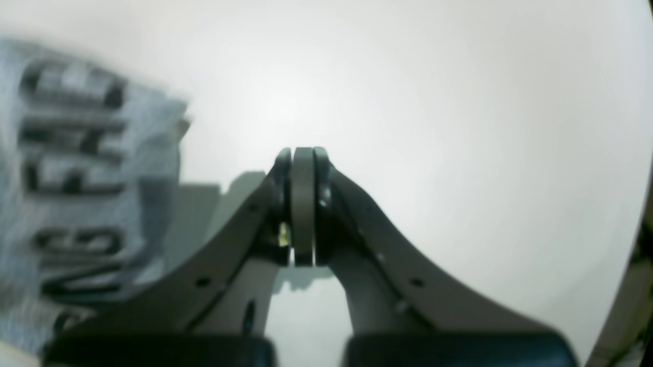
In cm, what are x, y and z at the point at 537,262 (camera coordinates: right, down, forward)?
(22.1, 8.2, 29.0)

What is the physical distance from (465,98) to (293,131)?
0.510 feet

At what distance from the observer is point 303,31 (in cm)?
19.8

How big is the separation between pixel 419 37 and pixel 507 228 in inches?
7.79

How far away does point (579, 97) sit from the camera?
28.4cm

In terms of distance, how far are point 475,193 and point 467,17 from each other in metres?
0.153

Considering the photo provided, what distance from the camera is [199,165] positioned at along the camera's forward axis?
18.6 cm

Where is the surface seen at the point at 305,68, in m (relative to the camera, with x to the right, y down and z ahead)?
(-0.015, -0.083, 0.201)

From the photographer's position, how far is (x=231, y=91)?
18.8cm

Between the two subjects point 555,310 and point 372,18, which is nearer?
point 372,18

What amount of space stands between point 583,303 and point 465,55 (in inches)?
12.52

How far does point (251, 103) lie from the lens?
0.631ft

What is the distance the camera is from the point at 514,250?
0.279 metres

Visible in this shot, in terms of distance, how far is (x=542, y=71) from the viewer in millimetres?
266

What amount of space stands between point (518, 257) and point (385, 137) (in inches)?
7.58

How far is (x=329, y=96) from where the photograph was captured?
0.208m

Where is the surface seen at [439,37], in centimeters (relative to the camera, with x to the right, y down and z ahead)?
(9.3, -12.1, 23.0)

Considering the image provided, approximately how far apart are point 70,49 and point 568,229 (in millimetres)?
452

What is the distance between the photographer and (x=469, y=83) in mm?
244

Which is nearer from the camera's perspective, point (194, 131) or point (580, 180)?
point (194, 131)

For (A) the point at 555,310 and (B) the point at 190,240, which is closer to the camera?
(B) the point at 190,240
